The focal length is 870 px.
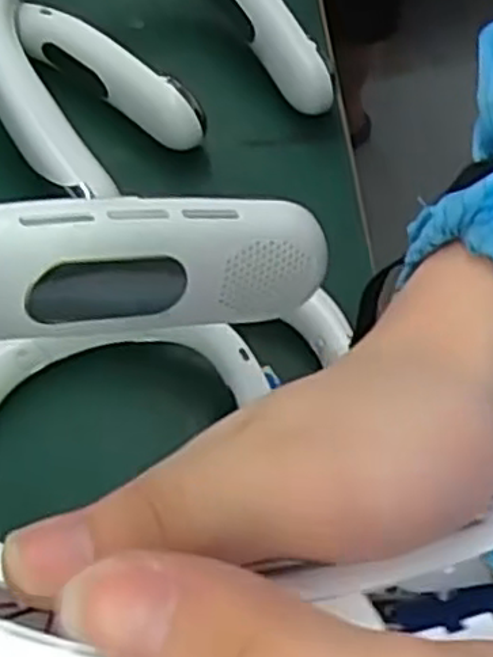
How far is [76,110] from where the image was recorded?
599 millimetres

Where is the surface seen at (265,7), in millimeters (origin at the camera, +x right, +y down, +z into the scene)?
(13, -221, 581)

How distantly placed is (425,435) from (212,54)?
1.685 feet

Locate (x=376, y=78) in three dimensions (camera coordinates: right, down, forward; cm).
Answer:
(23.5, -45.3, 152.6)

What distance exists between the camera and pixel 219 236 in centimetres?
32.3

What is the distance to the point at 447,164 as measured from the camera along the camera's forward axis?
1.641m

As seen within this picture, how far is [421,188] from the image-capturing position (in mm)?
1649

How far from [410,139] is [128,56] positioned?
1.130 meters

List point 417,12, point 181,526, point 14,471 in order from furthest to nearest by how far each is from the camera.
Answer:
point 417,12 → point 14,471 → point 181,526

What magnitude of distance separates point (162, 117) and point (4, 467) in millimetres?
240

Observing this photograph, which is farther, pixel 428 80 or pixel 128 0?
pixel 428 80

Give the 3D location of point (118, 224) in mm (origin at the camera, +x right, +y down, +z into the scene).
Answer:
(-45, -37, 305)

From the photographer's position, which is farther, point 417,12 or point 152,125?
point 417,12

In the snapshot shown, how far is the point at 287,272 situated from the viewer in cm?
34.2

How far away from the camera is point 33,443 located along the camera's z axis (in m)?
0.514

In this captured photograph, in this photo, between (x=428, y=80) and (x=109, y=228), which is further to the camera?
(x=428, y=80)

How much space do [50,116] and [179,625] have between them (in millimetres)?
457

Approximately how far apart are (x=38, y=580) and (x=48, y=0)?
1.738 ft

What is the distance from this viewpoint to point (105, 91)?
58.5 centimetres

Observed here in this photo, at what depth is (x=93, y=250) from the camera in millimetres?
298

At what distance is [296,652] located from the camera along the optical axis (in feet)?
0.420

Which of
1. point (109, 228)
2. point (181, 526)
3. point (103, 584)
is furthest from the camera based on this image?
point (109, 228)

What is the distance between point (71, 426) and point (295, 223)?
0.233 m
